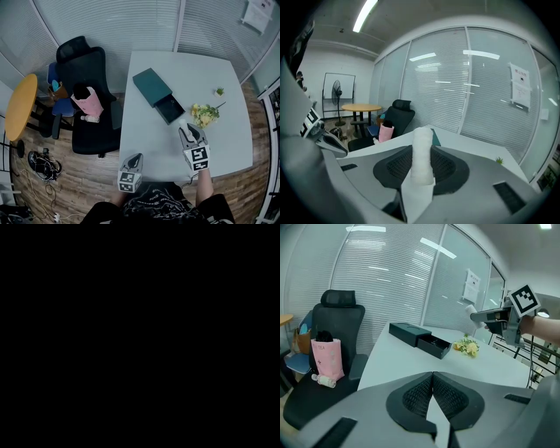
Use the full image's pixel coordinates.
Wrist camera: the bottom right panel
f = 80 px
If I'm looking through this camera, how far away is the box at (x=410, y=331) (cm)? Around 44 centimeters
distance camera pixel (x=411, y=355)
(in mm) Around 339 millimeters
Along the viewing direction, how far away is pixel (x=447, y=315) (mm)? Around 1077 millimeters
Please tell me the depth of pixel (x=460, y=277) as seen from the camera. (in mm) Around 926 millimeters
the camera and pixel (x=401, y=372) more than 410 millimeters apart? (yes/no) No
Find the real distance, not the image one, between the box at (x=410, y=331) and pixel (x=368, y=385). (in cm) Around 31 centimeters
